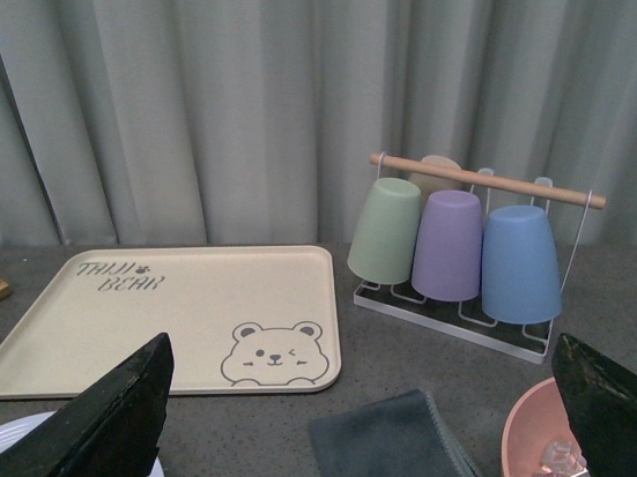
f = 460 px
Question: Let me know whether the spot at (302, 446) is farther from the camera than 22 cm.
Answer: Yes.

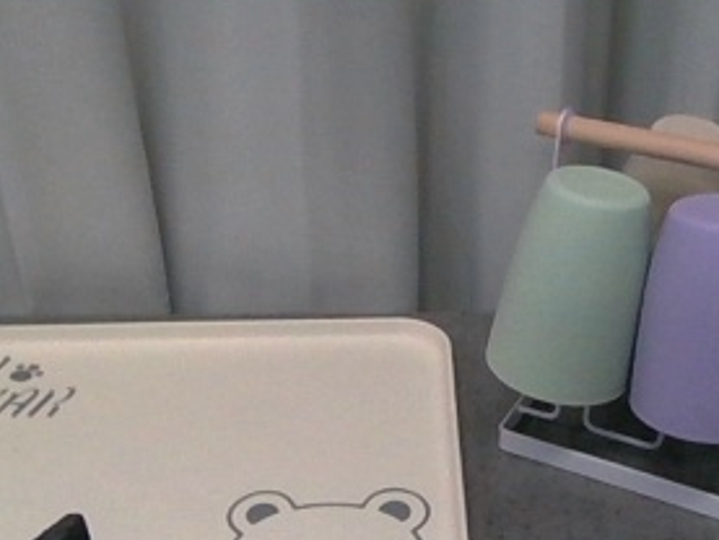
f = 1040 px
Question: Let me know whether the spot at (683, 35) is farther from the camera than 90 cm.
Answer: No.

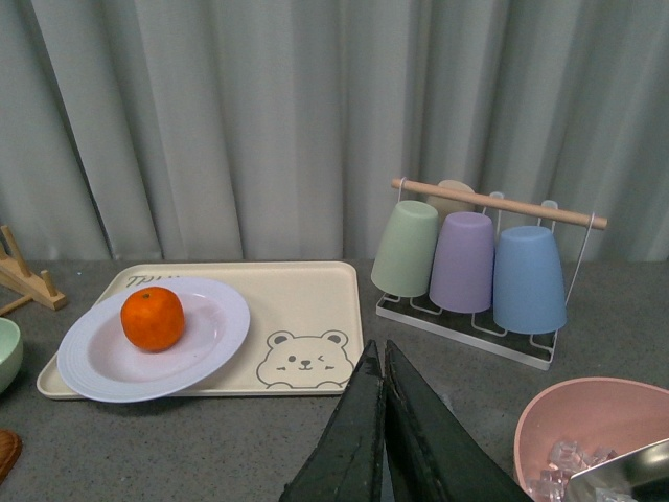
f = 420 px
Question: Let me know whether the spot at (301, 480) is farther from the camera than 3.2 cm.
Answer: Yes.

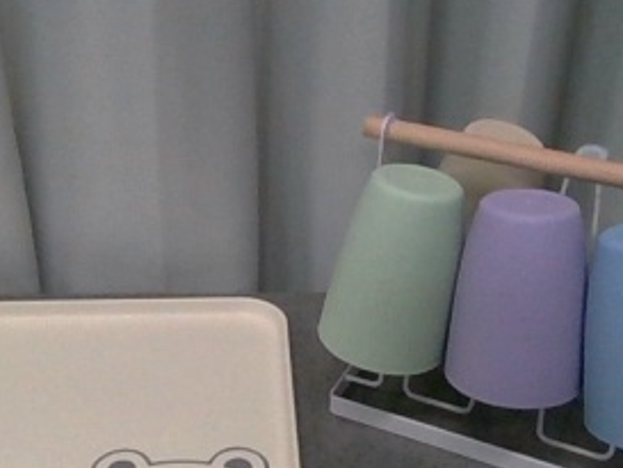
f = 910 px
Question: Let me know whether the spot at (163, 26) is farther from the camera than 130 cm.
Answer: No.

